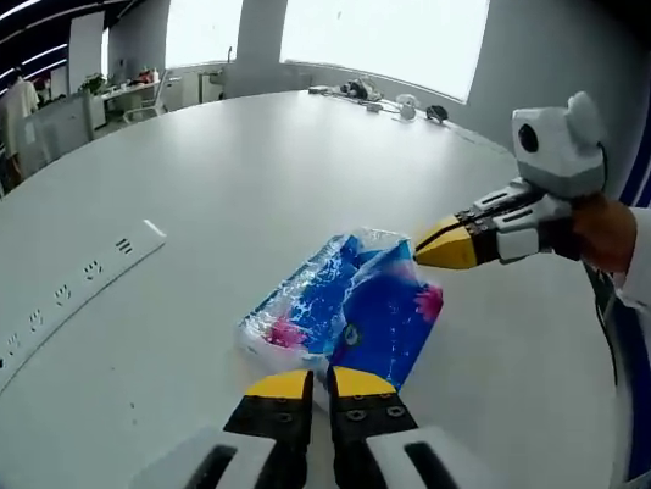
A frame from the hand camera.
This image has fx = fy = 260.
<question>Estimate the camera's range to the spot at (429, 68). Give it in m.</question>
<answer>The spot at (429, 68) sits about 1.542 m away.</answer>
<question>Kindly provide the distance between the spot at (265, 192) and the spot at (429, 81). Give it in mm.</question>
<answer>Straight line: 1997 mm.</answer>
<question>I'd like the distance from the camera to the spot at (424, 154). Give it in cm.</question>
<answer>Somewhere near 55.6 cm.</answer>
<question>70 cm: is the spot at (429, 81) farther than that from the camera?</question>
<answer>Yes</answer>
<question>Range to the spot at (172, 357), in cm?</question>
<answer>13.3 cm, roughly.</answer>
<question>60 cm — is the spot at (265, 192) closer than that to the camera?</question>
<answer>Yes</answer>
